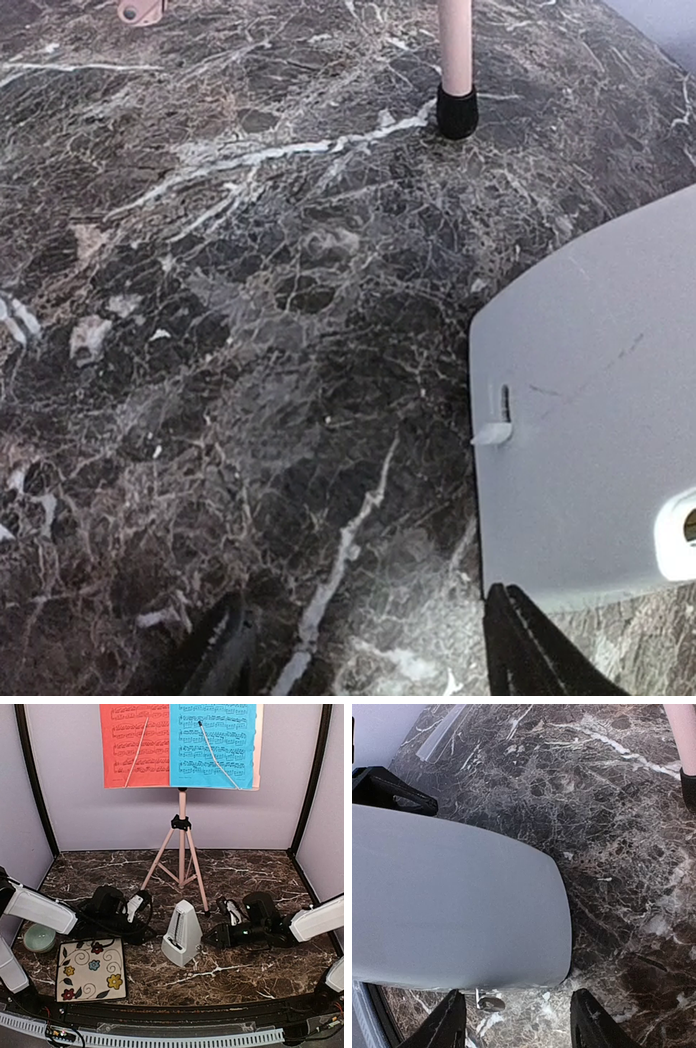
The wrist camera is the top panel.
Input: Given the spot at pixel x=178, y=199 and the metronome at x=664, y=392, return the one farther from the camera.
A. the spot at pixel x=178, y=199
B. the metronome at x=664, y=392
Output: A
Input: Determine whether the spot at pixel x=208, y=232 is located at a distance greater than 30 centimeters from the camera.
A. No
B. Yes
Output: A
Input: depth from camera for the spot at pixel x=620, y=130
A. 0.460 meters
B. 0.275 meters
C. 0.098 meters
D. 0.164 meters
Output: B
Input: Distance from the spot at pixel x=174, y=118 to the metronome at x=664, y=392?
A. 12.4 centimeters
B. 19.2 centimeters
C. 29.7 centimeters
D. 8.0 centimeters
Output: B
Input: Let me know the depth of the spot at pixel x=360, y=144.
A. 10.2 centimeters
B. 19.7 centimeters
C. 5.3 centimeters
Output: B
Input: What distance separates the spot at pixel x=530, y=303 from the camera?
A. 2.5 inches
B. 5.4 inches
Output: B
